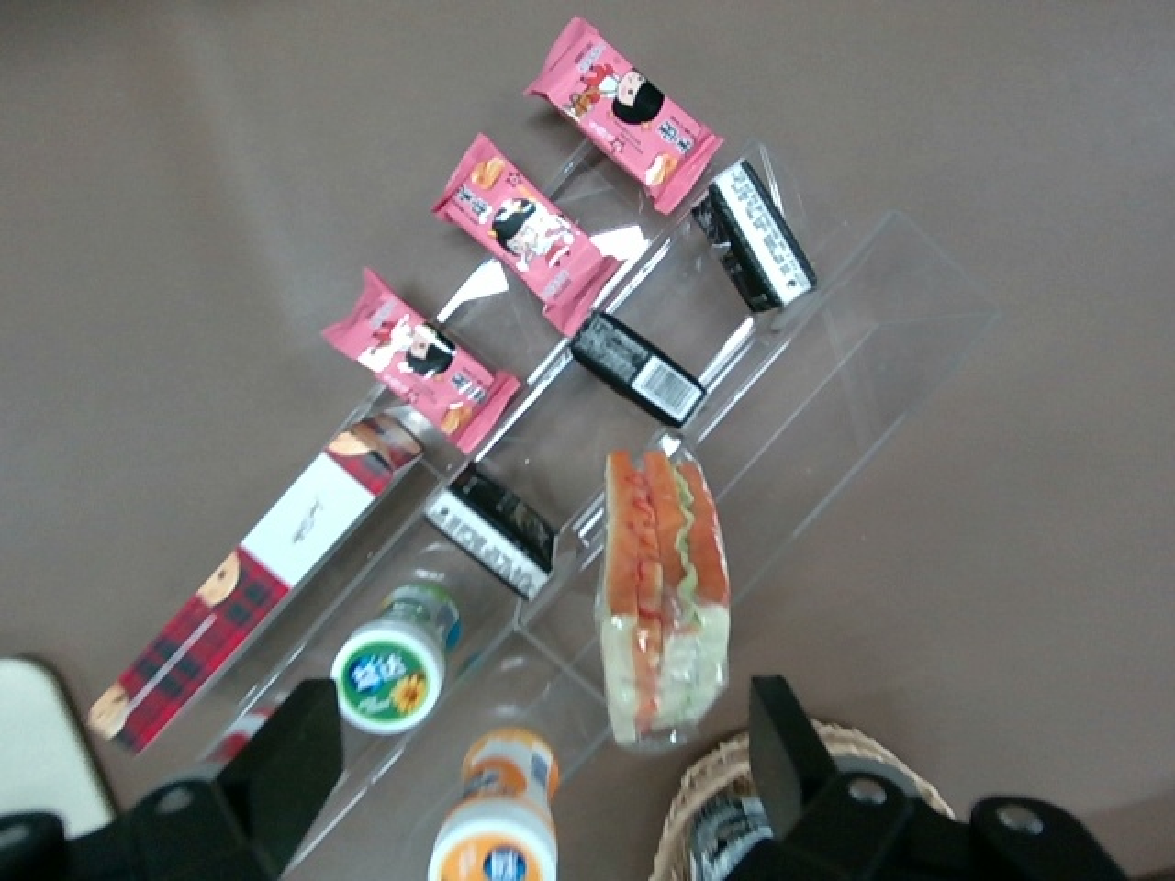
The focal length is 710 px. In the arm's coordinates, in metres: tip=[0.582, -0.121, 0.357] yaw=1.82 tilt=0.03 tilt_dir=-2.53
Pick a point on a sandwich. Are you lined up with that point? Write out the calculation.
Sandwich: at (665, 595)
Going straight down, the gripper lands at: (591, 467)
Gap right in the image ≈ 0.035 m
Gap up in the image ≈ -0.018 m
Image right, in the arm's axes = (cos(yaw), sin(yaw)) = (cos(1.82), sin(1.82)) = (-0.247, 0.969)
Image up, in the arm's axes = (-sin(yaw), cos(yaw)) = (-0.969, -0.247)
Move = gap right × image right + gap up × image up = 0.035 × (-0.247, 0.969) + (-0.018) × (-0.969, -0.247) = (0.009, 0.038) m
New position = tip + move = (0.582, -0.121) + (0.009, 0.038) = (0.591, -0.083) m
Length of the move = √(0.009² + 0.038²) = 0.039 m
Lined up (within 0.02 m)? 0.039 ≥ 0.02, so no
